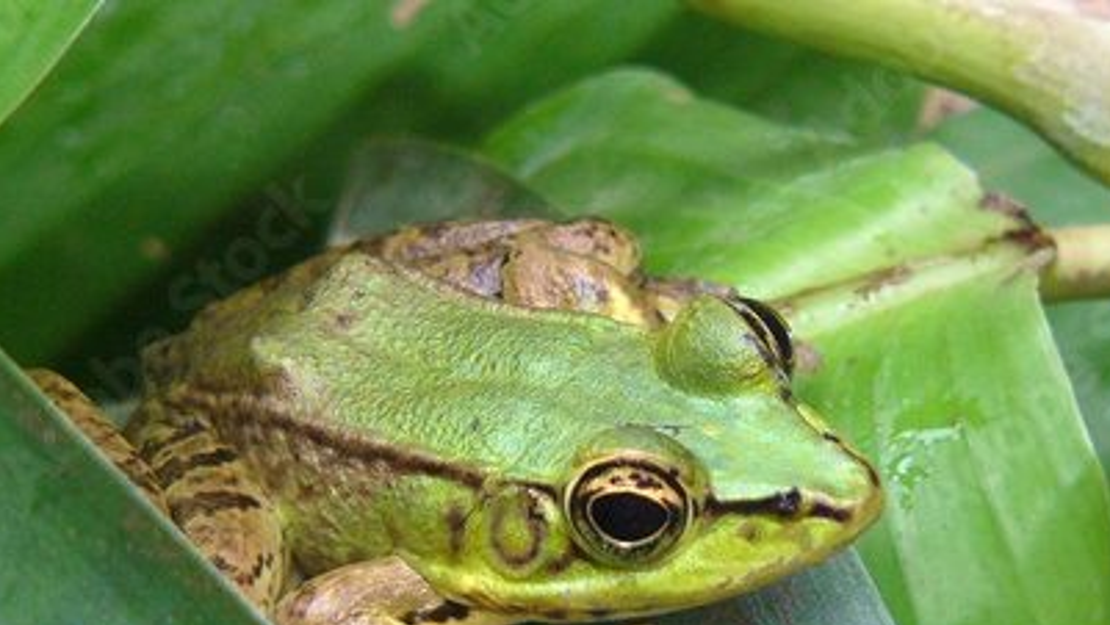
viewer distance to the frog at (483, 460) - 12.4 centimetres
